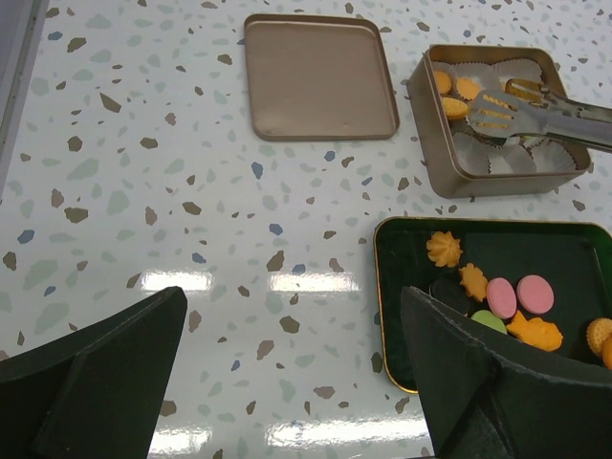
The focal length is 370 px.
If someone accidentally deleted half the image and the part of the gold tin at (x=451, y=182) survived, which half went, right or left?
Left.

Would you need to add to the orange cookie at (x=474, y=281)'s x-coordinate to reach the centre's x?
No.

